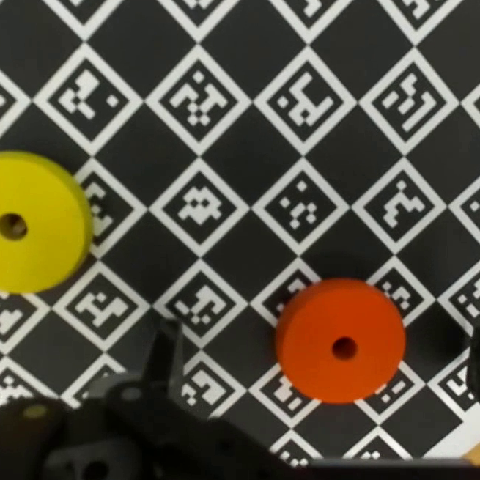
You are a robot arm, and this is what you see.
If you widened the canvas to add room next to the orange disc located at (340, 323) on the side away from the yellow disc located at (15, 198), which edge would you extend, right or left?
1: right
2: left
1: right
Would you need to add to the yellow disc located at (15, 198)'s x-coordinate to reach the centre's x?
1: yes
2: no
1: yes
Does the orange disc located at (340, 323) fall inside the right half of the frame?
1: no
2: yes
2: yes
